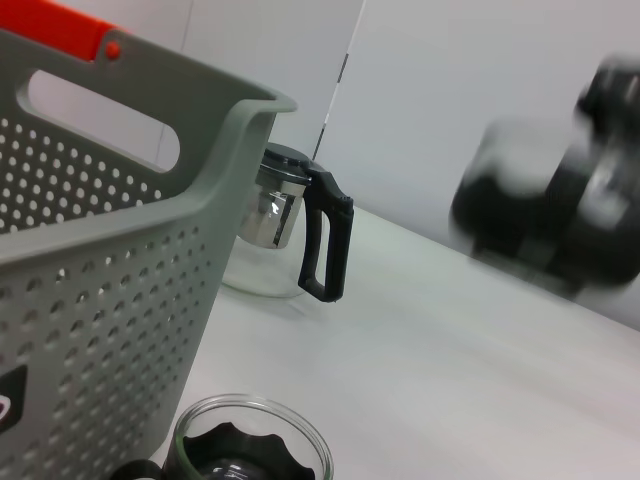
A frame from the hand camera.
How far is the black handle located at (313, 232) from me, looking through this camera? Use millimetres. Digits only.
513
What's the depth to the surface at (86, 420)? Use millimetres. Digits only.
221
Measure how far the surface at (573, 460) and the black handle located at (313, 232) are from each other. Use millimetres. Digits only.
260
Which is at less depth: the surface at (573, 460) or the surface at (128, 325)?
surface at (128, 325)
Find which of the surface at (428, 268) and the surface at (327, 104) lies farther from the camera.
surface at (327, 104)
does the camera sit more than 600 mm from the surface at (381, 406)
Reply YES or NO.
NO
At what distance from the camera does the surface at (604, 351) appear? Use millimetres. Digits only.
677
